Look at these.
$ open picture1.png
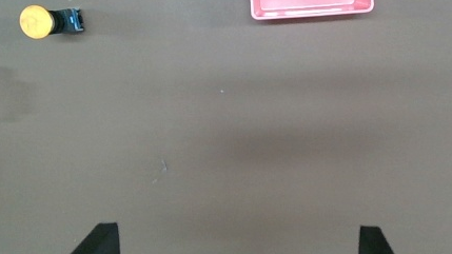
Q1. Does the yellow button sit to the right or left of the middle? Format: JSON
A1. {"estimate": "left"}

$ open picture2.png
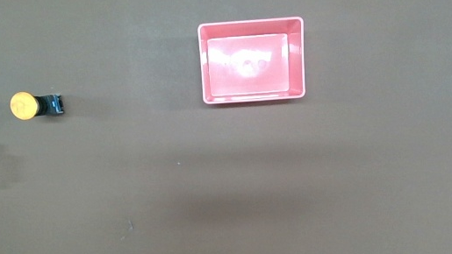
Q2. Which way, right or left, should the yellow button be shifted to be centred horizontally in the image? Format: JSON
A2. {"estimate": "right"}

